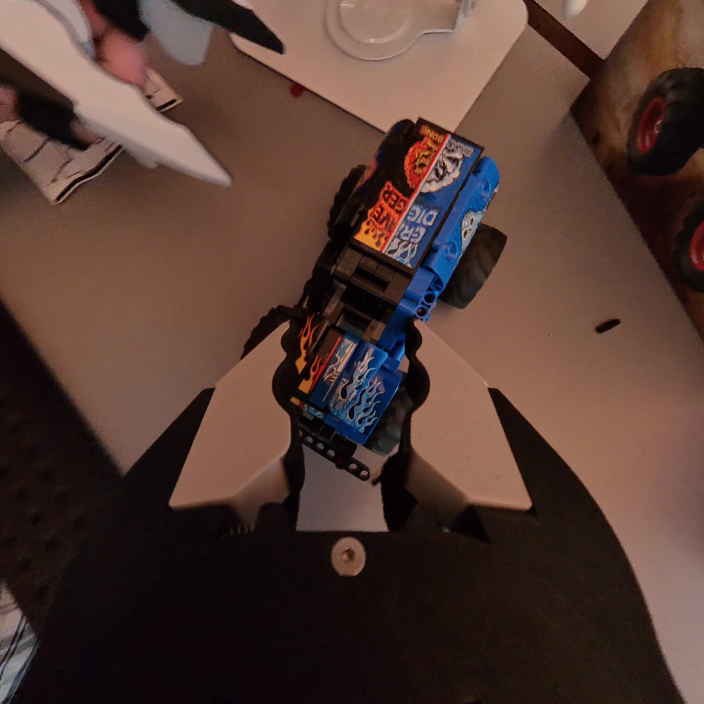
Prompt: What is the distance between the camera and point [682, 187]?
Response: Point [682, 187] appears at a camera distance of 19.4 cm.

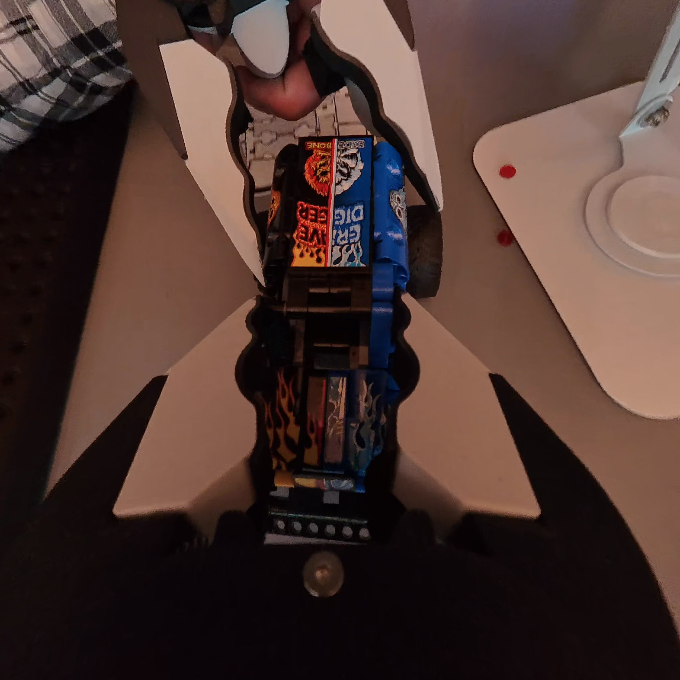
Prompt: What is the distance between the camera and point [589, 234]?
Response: Point [589, 234] appears at a camera distance of 23.8 cm.

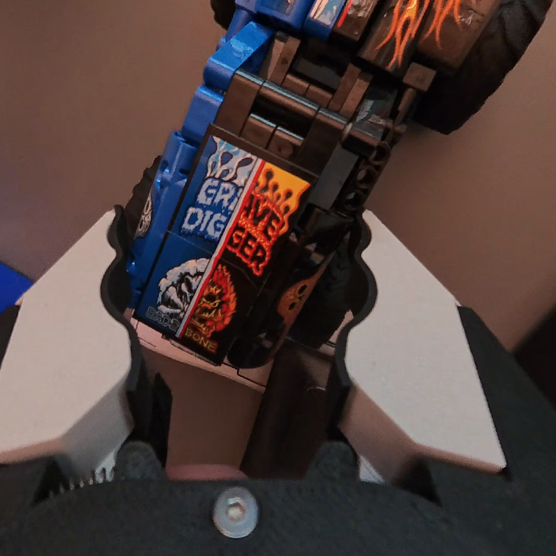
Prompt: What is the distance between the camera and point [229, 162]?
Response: Point [229, 162] appears at a camera distance of 10.1 cm.

